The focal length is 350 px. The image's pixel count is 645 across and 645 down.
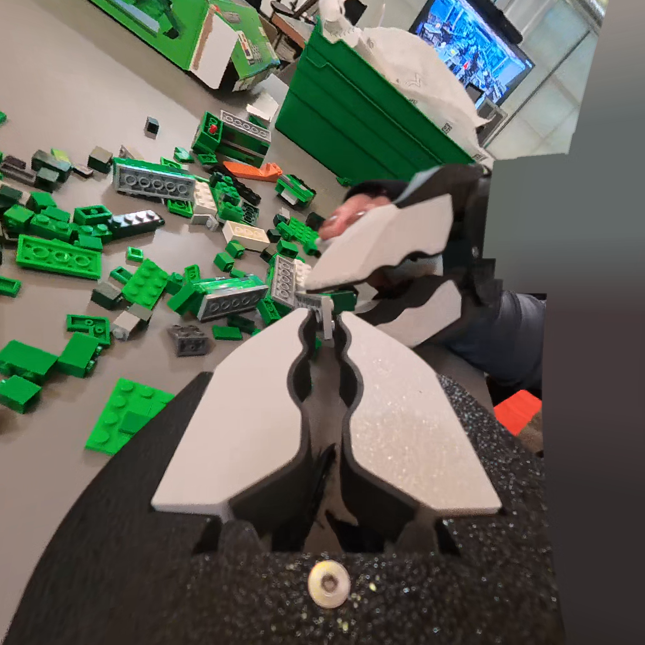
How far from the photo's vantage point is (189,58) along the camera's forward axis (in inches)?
16.80

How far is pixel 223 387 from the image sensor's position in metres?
0.09

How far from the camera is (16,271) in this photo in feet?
0.52

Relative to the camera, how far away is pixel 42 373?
0.13 meters

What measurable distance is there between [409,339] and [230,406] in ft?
0.38

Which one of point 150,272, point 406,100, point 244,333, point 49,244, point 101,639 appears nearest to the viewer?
point 101,639

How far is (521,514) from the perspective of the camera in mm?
61

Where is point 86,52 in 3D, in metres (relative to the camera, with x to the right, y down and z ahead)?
(-0.212, -0.242, 0.332)

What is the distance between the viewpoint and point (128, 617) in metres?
0.04

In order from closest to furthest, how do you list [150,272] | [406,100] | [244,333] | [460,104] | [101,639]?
[101,639]
[150,272]
[244,333]
[406,100]
[460,104]

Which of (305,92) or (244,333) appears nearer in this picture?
(244,333)

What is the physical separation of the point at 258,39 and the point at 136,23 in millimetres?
173

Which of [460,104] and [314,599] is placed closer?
[314,599]

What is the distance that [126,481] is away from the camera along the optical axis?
0.07 metres

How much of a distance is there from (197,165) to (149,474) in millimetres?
308

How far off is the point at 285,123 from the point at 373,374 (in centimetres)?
49.6

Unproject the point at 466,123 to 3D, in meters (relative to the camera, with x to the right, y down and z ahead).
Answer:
(0.187, -0.256, 0.468)

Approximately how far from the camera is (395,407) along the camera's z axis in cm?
8.4

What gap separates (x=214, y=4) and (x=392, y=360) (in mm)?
491

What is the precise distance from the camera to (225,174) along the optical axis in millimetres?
325

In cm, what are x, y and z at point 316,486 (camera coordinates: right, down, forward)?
(-0.3, 8.3, 17.3)

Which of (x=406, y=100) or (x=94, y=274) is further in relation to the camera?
(x=406, y=100)

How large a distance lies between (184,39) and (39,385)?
17.63 inches
